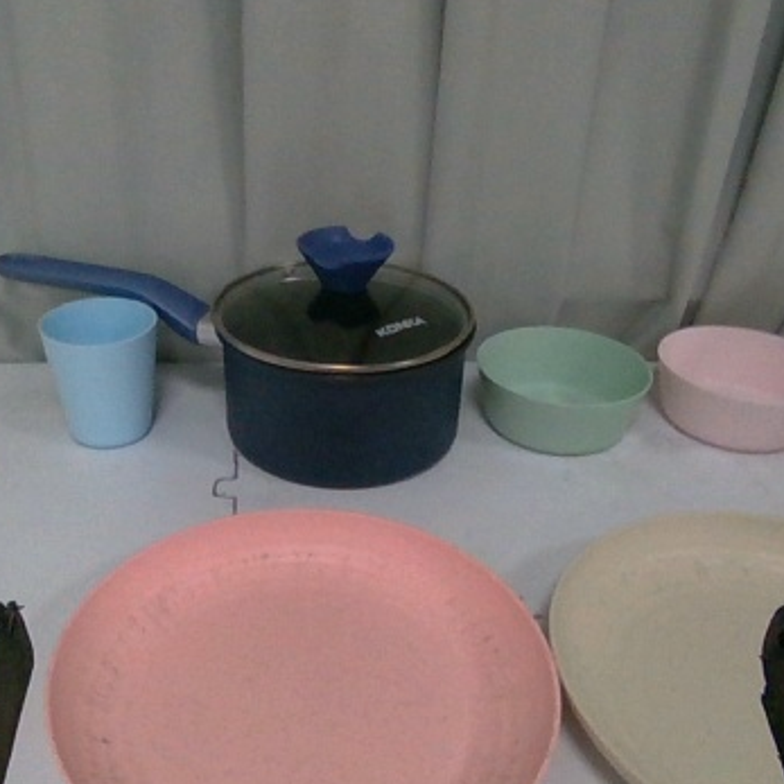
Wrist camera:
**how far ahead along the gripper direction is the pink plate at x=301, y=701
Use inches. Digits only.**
8.7

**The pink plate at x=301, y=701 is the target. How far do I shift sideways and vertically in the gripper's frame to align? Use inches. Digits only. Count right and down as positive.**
[-0.2, 10.0]

